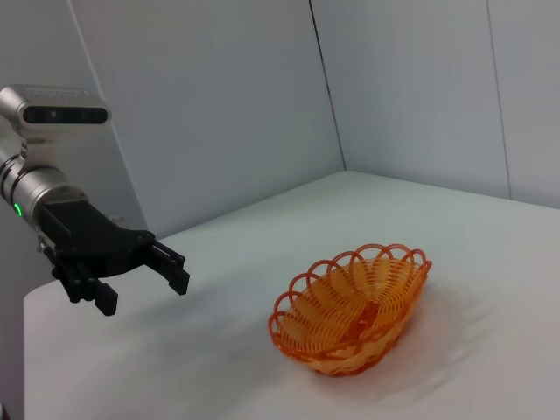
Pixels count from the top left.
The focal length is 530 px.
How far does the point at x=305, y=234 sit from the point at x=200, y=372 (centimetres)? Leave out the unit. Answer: 30
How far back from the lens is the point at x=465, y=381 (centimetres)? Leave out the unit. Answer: 38
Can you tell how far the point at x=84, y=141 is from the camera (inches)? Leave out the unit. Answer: 47
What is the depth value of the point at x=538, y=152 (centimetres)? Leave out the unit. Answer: 63
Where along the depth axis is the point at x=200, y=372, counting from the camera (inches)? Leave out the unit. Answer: 19
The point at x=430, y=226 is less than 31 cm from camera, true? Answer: No
